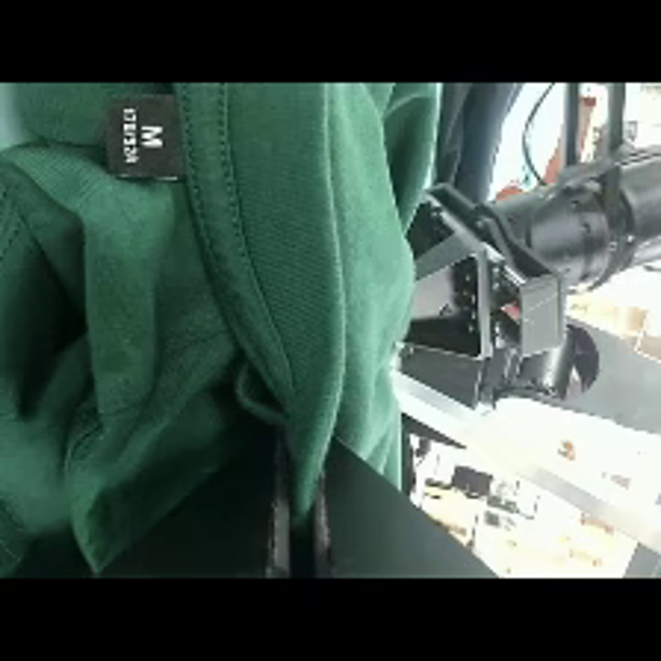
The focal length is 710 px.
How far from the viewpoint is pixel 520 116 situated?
2.264ft

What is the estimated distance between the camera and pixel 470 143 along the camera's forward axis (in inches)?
26.26

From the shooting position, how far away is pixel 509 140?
2.261ft
